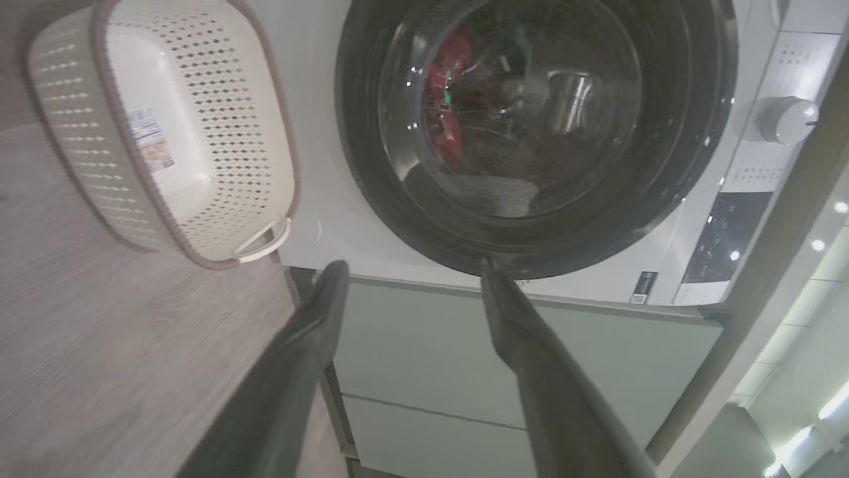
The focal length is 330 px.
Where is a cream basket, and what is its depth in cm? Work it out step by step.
Pixel: (154, 77)
Edge pixels: (73, 171), (281, 90)
Span in pixels = sqrt((281 - 73)^2 + (171 - 90)^2) = 223 px
Real span ≈ 27.1 cm
Depth = focal length * real span / span in pixels = 330 * 27.1 / 223 = 40.1 cm
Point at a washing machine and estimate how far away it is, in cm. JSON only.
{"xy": [555, 137], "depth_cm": 50.3}
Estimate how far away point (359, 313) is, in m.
0.764
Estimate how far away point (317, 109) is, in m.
0.524
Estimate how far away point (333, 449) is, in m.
1.129
